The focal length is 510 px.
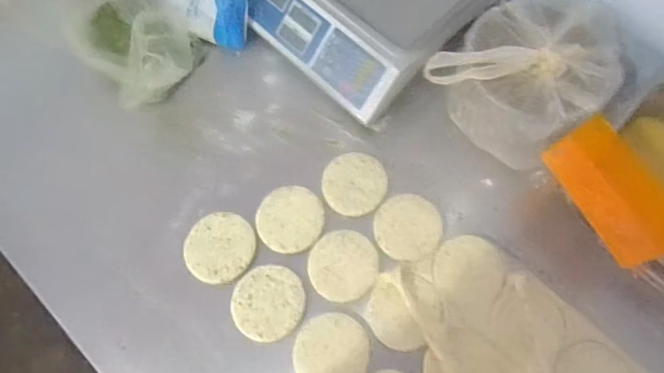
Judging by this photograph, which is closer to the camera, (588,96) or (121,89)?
(588,96)

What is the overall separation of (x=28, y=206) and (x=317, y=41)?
0.482 metres

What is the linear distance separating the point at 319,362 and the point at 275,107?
1.288 feet

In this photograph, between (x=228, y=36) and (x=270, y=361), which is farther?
(x=228, y=36)

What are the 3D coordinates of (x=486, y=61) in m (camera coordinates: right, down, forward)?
(0.210, -0.169, 0.663)

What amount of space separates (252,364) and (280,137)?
32.8 cm

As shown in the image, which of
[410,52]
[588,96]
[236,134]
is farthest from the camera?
[236,134]

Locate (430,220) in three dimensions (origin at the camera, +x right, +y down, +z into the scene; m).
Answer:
(0.142, 0.048, 0.716)

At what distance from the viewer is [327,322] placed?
0.683m

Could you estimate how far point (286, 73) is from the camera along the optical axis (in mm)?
845

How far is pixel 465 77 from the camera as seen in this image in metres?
0.674

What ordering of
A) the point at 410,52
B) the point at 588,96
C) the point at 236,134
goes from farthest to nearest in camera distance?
the point at 236,134 > the point at 410,52 > the point at 588,96

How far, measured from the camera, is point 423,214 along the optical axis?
718mm

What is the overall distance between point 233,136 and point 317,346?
0.343 metres

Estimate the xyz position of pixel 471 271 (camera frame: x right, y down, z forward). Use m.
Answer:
(0.194, 0.117, 0.692)

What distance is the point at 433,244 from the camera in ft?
2.324

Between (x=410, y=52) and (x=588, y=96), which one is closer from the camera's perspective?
(x=588, y=96)

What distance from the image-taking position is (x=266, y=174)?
775 mm

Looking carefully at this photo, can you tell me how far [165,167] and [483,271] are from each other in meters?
0.493

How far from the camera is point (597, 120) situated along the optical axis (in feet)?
2.157

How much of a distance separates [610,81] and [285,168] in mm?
481

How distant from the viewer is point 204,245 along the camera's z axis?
733 millimetres

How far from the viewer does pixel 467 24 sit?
743mm
